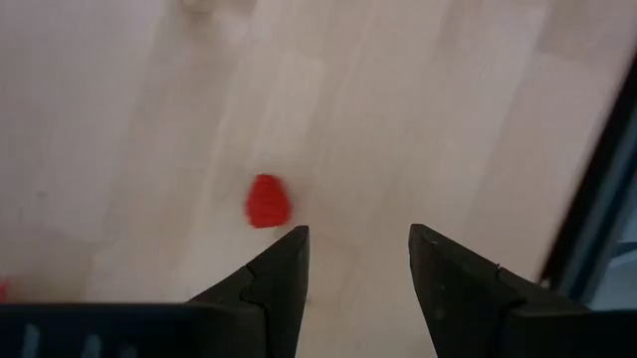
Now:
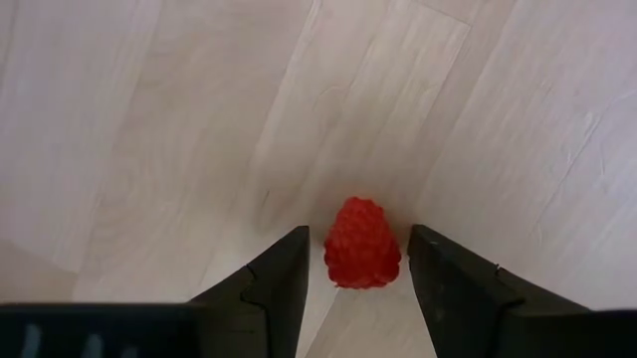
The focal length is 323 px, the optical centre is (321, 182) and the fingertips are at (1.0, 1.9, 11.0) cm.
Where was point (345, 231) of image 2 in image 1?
[258, 194]
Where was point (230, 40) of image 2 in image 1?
[189, 81]
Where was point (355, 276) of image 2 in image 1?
[264, 221]
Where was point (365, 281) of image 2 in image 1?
[270, 223]
